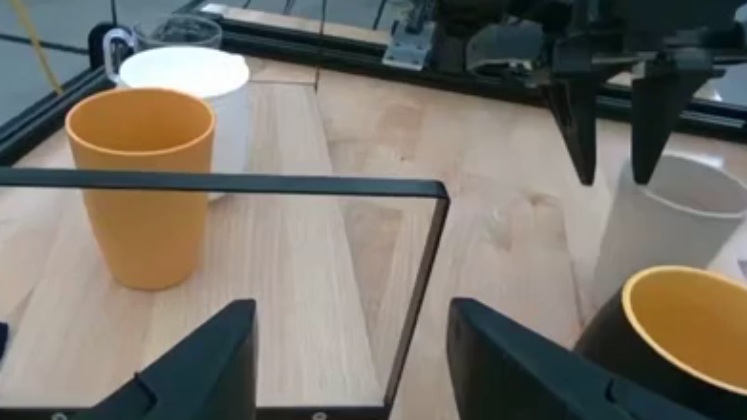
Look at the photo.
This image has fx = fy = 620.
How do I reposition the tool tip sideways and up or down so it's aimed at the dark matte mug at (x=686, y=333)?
For a straight-on approach to the dark matte mug at (x=686, y=333), shift the end effector 20.3cm right and 11.6cm down.

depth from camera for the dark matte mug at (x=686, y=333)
The estimated depth of the dark matte mug at (x=686, y=333) from the camera is 33.7cm.

